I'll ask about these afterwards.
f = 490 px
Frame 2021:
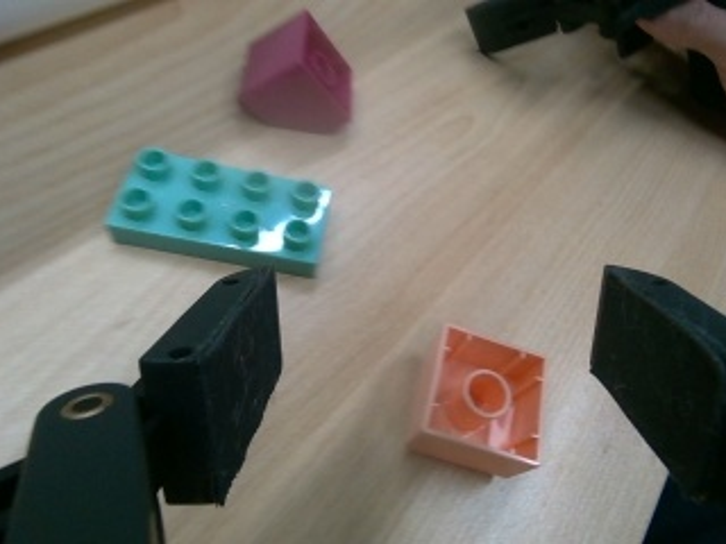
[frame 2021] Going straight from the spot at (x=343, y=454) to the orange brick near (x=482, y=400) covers 41 mm.
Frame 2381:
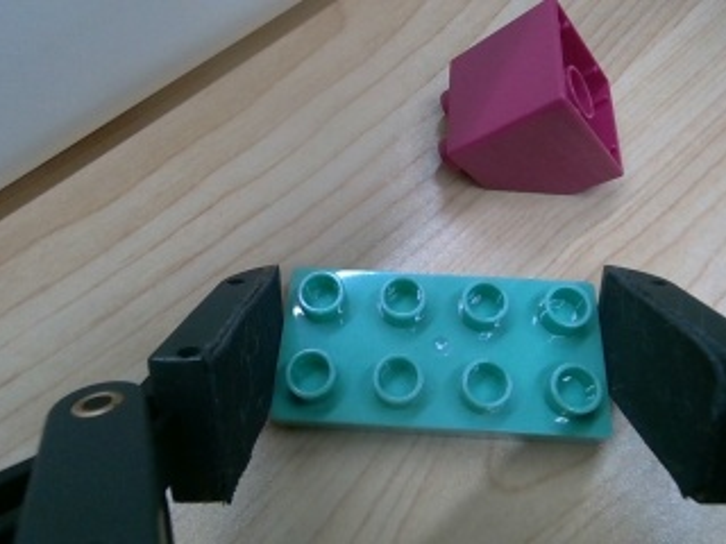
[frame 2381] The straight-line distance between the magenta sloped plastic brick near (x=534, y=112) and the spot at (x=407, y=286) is 45 mm.
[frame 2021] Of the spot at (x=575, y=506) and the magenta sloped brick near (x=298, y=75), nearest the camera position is the spot at (x=575, y=506).
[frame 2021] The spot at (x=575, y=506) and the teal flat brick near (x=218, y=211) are 139 mm apart.
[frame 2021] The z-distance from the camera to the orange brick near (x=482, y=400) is 134 mm.
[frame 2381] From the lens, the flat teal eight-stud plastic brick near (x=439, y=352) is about 87 mm away.
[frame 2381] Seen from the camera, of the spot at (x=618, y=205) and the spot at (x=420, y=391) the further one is the spot at (x=618, y=205).
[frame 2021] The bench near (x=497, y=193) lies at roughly 197 mm from the camera.
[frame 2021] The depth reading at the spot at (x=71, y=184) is 164 mm.
